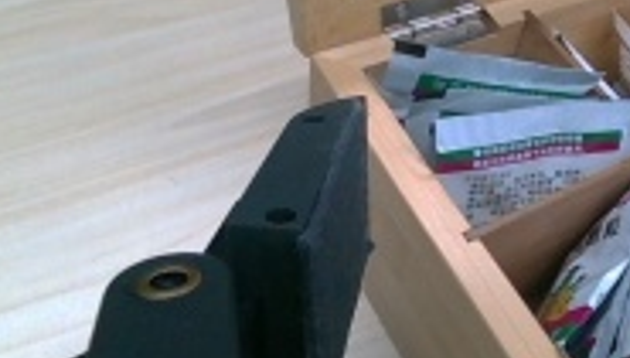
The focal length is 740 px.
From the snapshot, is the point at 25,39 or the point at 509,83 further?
the point at 25,39

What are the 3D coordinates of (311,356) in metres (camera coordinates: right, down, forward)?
(0.000, 0.017, 0.074)

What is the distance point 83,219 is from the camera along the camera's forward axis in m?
0.287

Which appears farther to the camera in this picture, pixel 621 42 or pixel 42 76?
pixel 42 76

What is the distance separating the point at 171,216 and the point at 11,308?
5.8 cm

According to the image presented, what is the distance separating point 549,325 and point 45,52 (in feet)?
0.807

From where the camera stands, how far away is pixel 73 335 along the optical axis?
0.857 ft

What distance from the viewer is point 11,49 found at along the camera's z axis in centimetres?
33.7

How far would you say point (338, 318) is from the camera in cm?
8.3

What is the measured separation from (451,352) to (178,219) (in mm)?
121

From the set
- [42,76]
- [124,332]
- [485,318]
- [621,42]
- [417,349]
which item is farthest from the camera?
[42,76]

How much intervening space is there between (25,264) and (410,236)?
0.140 metres

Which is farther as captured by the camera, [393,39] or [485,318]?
[393,39]

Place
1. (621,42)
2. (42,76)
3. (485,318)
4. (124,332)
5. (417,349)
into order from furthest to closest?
(42,76)
(621,42)
(417,349)
(485,318)
(124,332)

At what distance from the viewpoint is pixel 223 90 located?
327mm

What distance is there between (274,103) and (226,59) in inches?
1.32

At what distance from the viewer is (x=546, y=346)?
7.01 inches

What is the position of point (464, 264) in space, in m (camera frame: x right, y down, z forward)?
(0.040, 0.022, 0.192)

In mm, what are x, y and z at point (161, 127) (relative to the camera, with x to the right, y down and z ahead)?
(-60, -21, 314)

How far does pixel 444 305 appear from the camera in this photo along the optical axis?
0.672 ft

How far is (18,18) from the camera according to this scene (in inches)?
13.74

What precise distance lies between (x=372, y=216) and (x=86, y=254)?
10.7 centimetres

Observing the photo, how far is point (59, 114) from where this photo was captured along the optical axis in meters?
0.317
